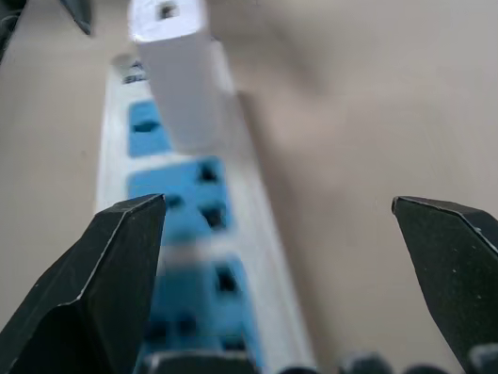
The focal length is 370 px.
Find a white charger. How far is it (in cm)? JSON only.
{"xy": [168, 29], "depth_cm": 11.3}
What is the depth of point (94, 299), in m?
0.060
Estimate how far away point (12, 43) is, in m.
0.265
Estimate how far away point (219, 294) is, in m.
0.106
